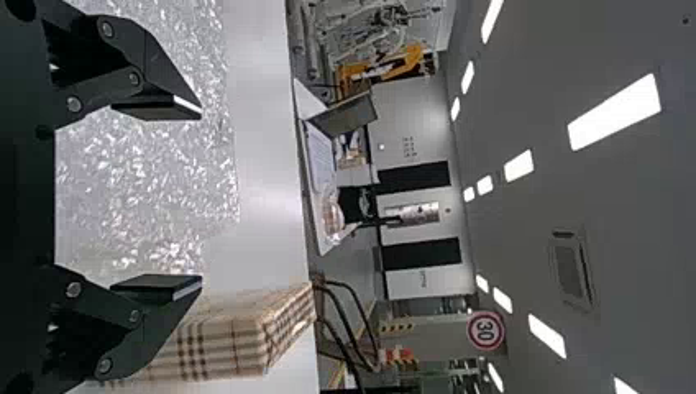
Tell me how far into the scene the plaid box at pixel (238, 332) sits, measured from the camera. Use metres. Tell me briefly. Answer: The plaid box at pixel (238, 332) has a depth from the camera of 0.185 m.
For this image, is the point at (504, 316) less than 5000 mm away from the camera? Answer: no
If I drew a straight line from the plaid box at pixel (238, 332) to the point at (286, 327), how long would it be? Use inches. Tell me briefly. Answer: Going straight from the plaid box at pixel (238, 332) to the point at (286, 327) covers 1.4 in.
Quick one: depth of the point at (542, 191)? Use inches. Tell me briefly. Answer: Measured from the camera, the point at (542, 191) is 177.9 in away.
